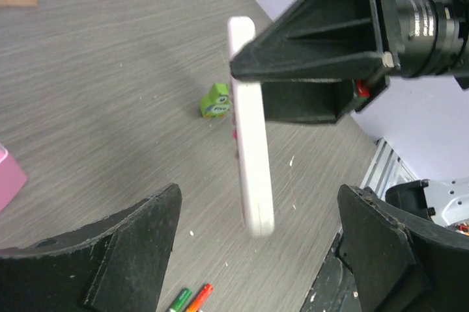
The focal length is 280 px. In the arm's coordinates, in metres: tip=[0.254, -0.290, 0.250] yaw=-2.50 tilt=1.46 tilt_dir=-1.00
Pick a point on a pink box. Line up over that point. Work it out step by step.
Pink box: at (10, 177)
Where the gripper would land: (251, 199)
Gap right in the picture ≈ -0.145 m
Gap up in the picture ≈ 0.056 m
Picture right, in the arm's axes = (cos(yaw), sin(yaw)) = (cos(-2.50), sin(-2.50)) = (-0.801, -0.598)
Picture up, in the arm's axes = (-sin(yaw), cos(yaw)) = (0.598, -0.801)
Move = gap right × picture right + gap up × picture up = -0.145 × (-0.801, -0.598) + 0.056 × (0.598, -0.801) = (0.150, 0.042) m
New position = tip + move = (0.254, -0.290) + (0.150, 0.042) = (0.404, -0.248) m
Distance to move = √(0.150² + 0.042²) = 0.156 m
Lined up to begin with (within 0.02 m)? 0.156 ≥ 0.02, so no
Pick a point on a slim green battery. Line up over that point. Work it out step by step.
Slim green battery: at (182, 298)
Where the gripper would land: (251, 199)
Gap right in the picture ≈ 0.041 m (as if seen from straight overhead; perspective puts the point's pixel left of the landing spot)
Gap up in the picture ≈ -0.029 m
Picture right, in the arm's axes = (cos(yaw), sin(yaw)) = (cos(-2.50), sin(-2.50)) = (-0.801, -0.598)
Picture up, in the arm's axes = (-sin(yaw), cos(yaw)) = (0.598, -0.801)
Move = gap right × picture right + gap up × picture up = 0.041 × (-0.801, -0.598) + (-0.029) × (0.598, -0.801) = (-0.050, -0.001) m
New position = tip + move = (0.254, -0.290) + (-0.050, -0.001) = (0.204, -0.291) m
Distance to move = √((-0.050)² + (-0.001)²) = 0.050 m
Lined up to begin with (within 0.02 m)? 0.050 ≥ 0.02, so no
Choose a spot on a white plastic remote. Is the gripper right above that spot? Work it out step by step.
White plastic remote: at (245, 91)
Where the gripper would land: (251, 199)
Gap right in the picture ≈ -0.021 m
Gap up in the picture ≈ 0.053 m
Picture right, in the arm's axes = (cos(yaw), sin(yaw)) = (cos(-2.50), sin(-2.50)) = (-0.801, -0.598)
Picture up, in the arm's axes = (-sin(yaw), cos(yaw)) = (0.598, -0.801)
Move = gap right × picture right + gap up × picture up = -0.021 × (-0.801, -0.598) + 0.053 × (0.598, -0.801) = (0.049, -0.030) m
New position = tip + move = (0.254, -0.290) + (0.049, -0.030) = (0.303, -0.320) m
Distance to move = √(0.049² + (-0.030)²) = 0.057 m
Lined up (within 0.02 m)? 0.057 ≥ 0.02, so no
